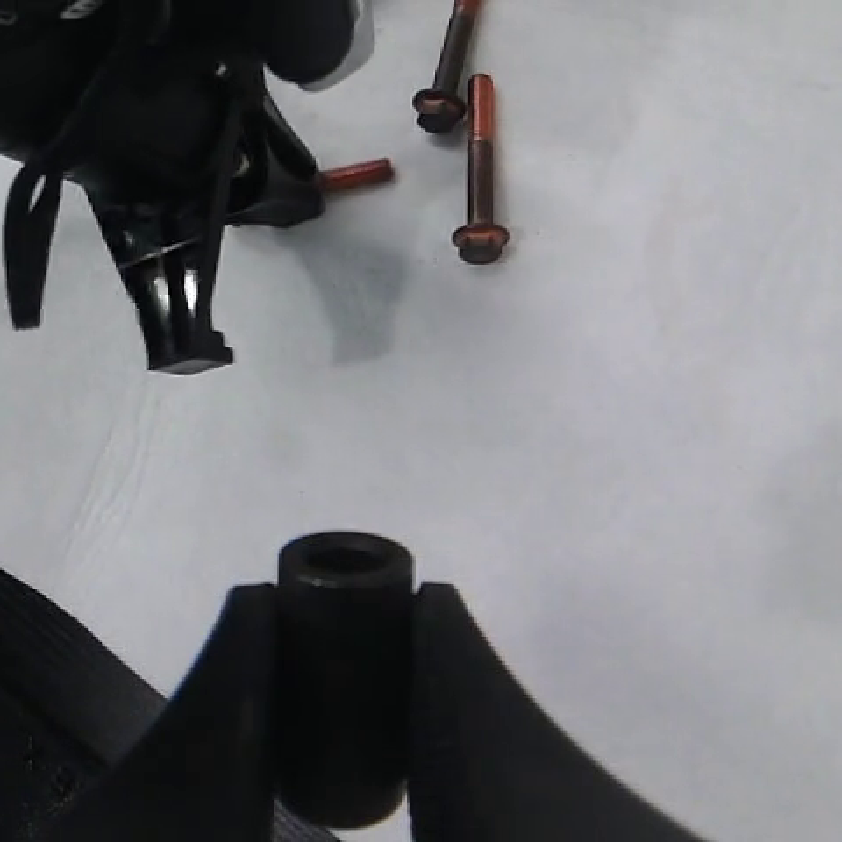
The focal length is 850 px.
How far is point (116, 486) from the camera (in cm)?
32.6
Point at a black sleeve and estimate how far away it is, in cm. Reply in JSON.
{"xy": [344, 686], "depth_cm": 10.9}
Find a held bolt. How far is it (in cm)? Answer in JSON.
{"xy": [353, 172], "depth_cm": 30.8}
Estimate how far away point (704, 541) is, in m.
0.253
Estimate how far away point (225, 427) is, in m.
0.315
